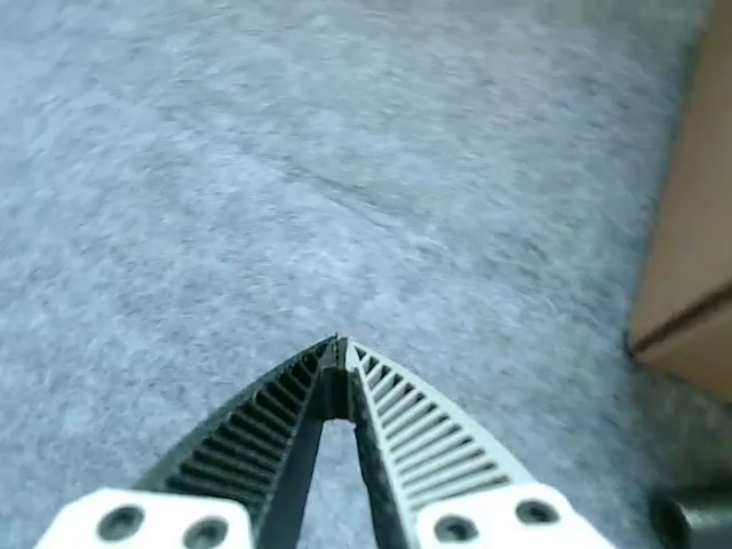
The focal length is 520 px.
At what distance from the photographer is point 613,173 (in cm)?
19.7

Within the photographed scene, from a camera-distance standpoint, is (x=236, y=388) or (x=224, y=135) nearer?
(x=236, y=388)

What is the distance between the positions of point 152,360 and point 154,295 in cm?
2.2

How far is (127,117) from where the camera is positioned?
0.655 ft

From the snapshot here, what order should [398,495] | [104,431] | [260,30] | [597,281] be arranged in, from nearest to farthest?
[398,495] → [104,431] → [597,281] → [260,30]

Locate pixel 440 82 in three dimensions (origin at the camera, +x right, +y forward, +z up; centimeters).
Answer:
(3.1, 21.4, 7.9)

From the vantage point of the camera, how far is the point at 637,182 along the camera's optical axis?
0.196 meters

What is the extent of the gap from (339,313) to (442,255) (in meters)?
0.042

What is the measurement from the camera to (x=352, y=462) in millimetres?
147

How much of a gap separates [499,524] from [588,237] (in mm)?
136

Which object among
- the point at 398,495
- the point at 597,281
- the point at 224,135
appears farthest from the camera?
the point at 224,135

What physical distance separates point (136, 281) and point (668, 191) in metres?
0.186

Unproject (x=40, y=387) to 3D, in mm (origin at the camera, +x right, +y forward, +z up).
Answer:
(-96, 153, -34)

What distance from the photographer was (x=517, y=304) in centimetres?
17.1

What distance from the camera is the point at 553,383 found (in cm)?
16.0

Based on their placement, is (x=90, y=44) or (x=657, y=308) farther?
(x=90, y=44)

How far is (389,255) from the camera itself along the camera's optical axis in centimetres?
17.7

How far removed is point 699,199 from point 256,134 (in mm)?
152

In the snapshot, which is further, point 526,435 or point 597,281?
point 597,281

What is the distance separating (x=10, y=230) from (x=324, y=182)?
10.8 cm

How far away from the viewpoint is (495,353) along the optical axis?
6.44 inches

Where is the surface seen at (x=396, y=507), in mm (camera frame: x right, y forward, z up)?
(5, 79, -36)

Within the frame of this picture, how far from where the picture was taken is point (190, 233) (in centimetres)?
17.8
